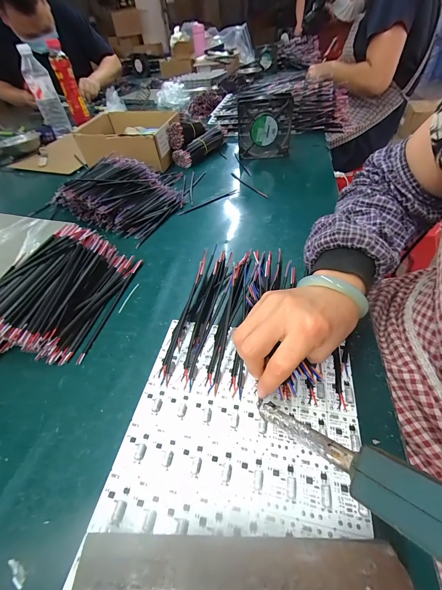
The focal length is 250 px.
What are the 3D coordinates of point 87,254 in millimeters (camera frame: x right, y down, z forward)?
(-191, -57, 361)

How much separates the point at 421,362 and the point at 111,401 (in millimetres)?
335

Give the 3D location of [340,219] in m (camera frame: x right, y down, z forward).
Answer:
(0.131, -0.083, 0.275)

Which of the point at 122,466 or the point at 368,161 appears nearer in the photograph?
the point at 122,466

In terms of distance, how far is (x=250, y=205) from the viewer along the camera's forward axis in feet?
1.602

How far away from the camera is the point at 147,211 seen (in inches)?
19.16

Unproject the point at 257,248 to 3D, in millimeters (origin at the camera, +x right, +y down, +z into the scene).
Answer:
(56, -72, 393)

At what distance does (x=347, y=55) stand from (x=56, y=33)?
1.536 meters

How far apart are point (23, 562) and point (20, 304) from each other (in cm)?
23.4

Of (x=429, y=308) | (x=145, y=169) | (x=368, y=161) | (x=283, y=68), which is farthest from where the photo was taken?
(x=283, y=68)

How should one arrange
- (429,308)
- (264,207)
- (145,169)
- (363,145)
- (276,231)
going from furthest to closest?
(363,145) → (145,169) → (264,207) → (276,231) → (429,308)

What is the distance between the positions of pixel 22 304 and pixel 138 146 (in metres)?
0.475

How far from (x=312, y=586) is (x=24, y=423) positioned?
27.1 centimetres

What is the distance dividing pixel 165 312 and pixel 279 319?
0.562 ft

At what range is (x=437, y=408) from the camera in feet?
0.829

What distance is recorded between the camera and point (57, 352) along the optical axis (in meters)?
0.294

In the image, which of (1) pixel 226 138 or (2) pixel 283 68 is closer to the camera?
(1) pixel 226 138

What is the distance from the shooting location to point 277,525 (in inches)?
7.20

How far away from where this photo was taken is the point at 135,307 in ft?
1.117

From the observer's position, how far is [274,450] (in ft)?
0.701

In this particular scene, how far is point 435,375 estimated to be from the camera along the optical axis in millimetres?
263

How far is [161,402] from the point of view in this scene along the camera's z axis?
24.8cm

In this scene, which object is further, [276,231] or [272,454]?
[276,231]
